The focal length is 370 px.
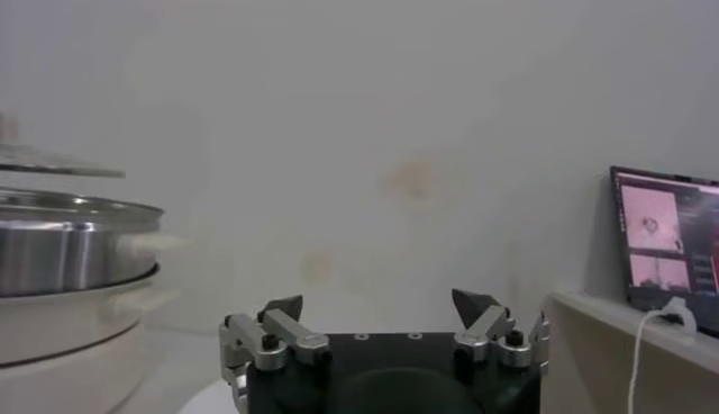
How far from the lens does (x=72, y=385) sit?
13.68 inches

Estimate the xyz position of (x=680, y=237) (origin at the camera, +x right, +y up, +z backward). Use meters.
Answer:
(0.567, -0.042, -0.653)

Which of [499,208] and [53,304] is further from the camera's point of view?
[499,208]

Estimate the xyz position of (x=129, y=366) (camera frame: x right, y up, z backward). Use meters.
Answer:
(-0.261, -0.170, -0.411)

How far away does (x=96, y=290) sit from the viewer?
346mm

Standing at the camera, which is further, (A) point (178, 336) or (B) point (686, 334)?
(A) point (178, 336)

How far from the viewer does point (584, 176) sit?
69.1cm

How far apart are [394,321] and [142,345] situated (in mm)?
408

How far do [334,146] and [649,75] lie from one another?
614mm

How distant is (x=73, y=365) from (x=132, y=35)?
22.42 inches

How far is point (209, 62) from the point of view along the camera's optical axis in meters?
0.661

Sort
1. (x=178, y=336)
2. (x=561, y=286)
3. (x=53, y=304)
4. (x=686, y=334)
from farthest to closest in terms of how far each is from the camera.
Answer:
1. (x=561, y=286)
2. (x=178, y=336)
3. (x=686, y=334)
4. (x=53, y=304)

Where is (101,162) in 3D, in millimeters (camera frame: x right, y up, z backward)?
(-467, 92, -657)

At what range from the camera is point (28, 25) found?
2.099 ft

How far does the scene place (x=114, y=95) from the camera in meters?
0.654

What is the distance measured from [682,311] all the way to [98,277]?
665 millimetres

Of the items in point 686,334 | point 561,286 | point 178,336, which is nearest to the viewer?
point 686,334

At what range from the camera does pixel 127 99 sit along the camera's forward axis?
656 mm

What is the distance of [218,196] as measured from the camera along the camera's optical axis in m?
0.670

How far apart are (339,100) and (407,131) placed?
0.134m

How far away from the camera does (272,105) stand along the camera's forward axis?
0.668 metres

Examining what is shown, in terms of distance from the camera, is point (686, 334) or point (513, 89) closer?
point (686, 334)

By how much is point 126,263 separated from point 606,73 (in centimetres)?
83.0
